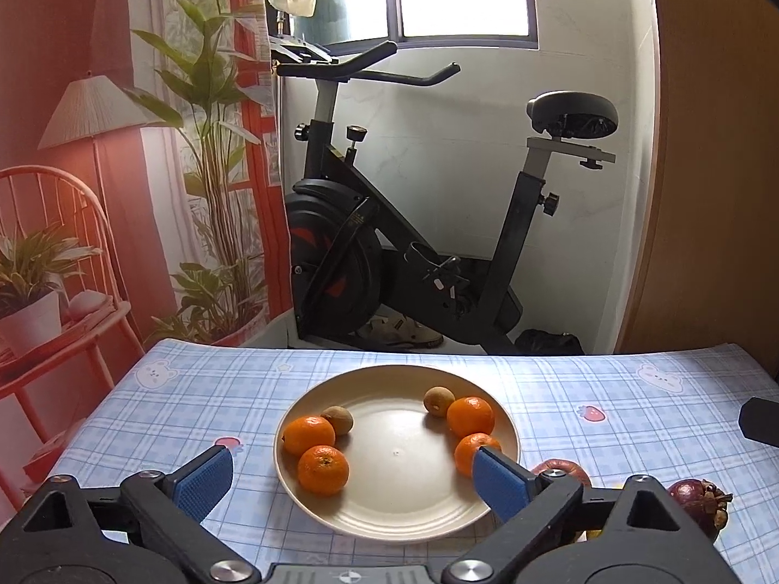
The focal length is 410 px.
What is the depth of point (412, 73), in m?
1.029
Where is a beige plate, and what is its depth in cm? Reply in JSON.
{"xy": [406, 490], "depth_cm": 29.8}
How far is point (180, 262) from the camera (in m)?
0.841
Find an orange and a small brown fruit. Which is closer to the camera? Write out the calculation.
Orange: at (324, 470), depth ~ 28.4 cm
Small brown fruit: at (439, 397), depth ~ 35.3 cm
Depths: 28.4 < 35.3
Answer: orange
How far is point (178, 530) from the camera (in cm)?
6.9
